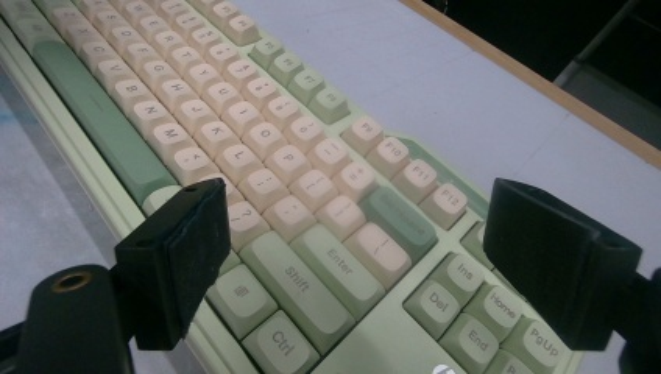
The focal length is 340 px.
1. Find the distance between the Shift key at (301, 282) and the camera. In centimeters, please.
~12.9 centimeters
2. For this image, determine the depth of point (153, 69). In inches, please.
~7.2 inches
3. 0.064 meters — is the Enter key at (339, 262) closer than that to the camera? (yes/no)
no
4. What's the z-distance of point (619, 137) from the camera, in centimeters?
~35.1 centimeters
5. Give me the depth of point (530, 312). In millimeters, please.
~145 millimeters
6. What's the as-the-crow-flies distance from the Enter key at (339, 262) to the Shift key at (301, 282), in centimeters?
~1.8 centimeters
